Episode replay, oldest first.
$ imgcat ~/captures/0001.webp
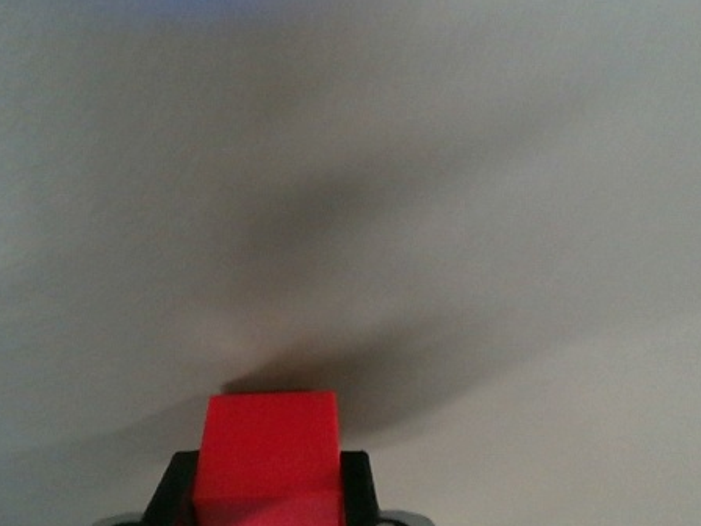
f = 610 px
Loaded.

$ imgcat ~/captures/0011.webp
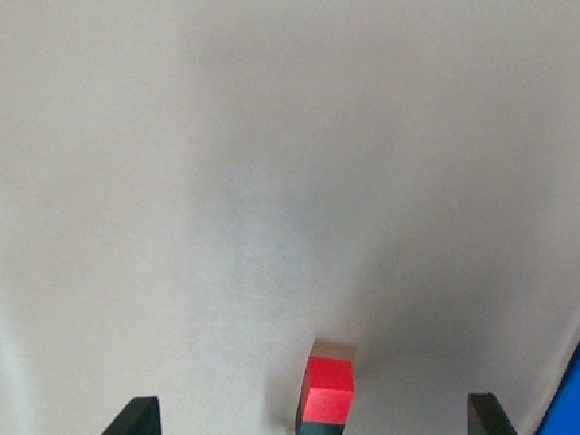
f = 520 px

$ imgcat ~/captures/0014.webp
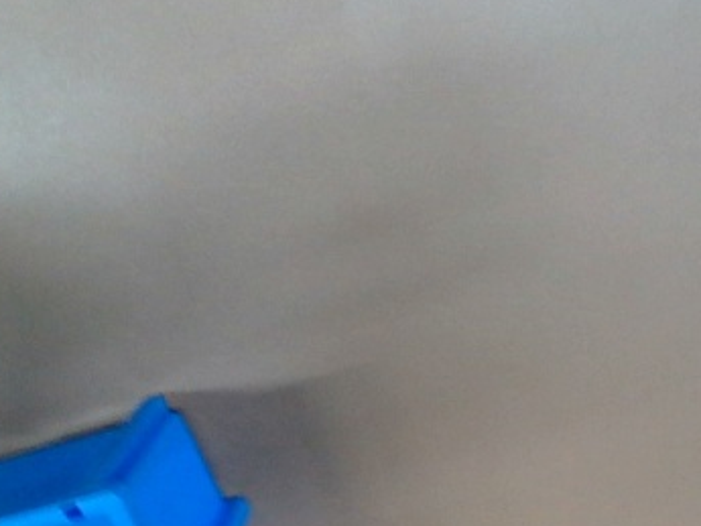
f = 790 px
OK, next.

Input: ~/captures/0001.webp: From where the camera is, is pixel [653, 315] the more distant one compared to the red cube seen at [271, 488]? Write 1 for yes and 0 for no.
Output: 1
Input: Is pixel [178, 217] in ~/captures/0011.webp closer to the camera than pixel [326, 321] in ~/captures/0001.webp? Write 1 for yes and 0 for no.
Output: 0
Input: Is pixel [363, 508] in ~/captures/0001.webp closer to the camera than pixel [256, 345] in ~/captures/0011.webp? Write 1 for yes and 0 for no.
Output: 1
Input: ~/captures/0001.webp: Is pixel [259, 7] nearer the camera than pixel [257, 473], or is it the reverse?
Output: pixel [259, 7]
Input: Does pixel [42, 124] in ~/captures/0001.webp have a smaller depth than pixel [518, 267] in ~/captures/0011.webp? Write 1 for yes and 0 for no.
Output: 1
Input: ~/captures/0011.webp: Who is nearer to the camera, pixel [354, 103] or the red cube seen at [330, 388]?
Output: pixel [354, 103]
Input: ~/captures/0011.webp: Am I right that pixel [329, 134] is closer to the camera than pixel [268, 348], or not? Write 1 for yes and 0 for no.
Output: 1
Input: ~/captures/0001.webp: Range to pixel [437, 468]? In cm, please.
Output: 20.2
